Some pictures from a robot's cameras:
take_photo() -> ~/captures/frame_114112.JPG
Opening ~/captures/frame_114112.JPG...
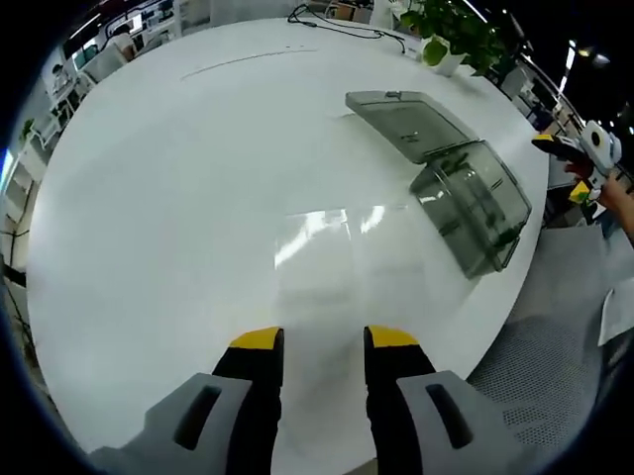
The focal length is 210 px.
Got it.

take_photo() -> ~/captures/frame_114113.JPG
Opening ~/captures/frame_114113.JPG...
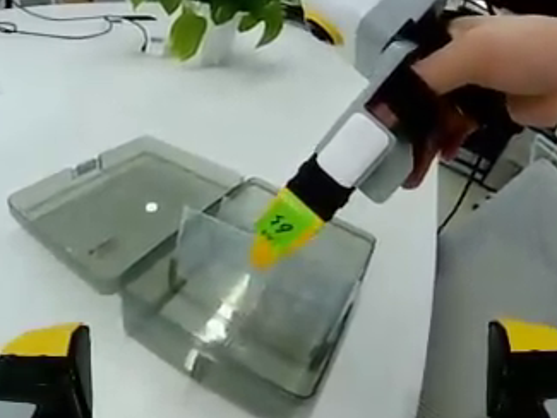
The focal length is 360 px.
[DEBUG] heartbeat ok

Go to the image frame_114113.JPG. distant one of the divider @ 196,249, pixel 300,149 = pixel 300,149
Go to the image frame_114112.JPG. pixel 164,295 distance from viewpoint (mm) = 118
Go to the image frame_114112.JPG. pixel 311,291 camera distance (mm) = 139
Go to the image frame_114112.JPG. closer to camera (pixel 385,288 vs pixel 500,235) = pixel 385,288
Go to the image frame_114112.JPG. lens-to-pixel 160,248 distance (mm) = 130
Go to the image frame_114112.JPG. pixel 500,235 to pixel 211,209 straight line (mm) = 319
